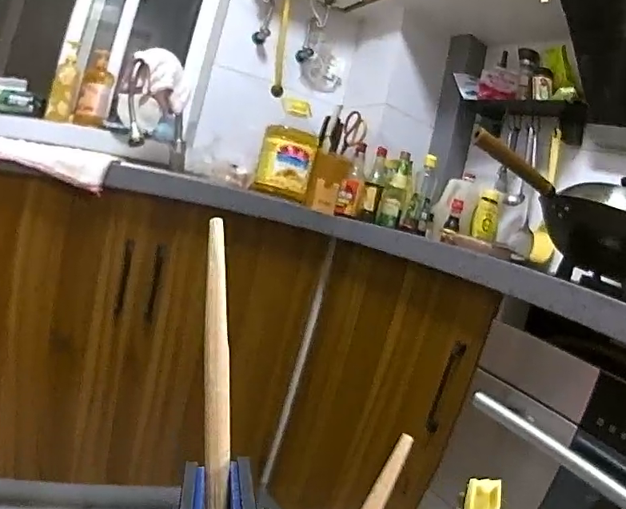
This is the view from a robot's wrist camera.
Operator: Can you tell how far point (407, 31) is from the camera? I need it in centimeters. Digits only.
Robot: 148.3
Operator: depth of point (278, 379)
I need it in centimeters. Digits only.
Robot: 111.4
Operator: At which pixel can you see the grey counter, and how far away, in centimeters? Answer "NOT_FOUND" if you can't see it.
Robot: (218, 194), 94.6 centimeters
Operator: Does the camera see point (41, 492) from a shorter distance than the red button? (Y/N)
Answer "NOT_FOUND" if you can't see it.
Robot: NOT_FOUND
